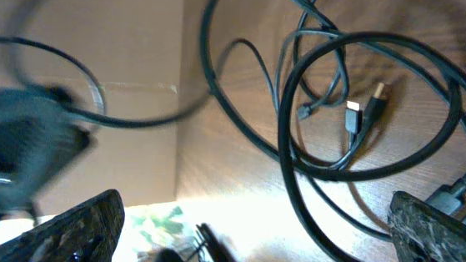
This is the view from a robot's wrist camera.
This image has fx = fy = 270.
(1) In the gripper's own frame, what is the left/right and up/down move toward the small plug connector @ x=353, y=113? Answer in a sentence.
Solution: You'd move 84 mm to the right and 28 mm down.
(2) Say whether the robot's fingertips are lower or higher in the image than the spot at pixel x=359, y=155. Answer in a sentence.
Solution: The robot's fingertips are lower in the image.
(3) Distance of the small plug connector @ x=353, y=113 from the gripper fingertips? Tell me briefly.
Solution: Close to 166 mm.
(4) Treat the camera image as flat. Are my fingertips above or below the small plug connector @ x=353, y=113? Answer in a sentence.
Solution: In the camera image, the fingertips are below the small plug connector @ x=353, y=113.
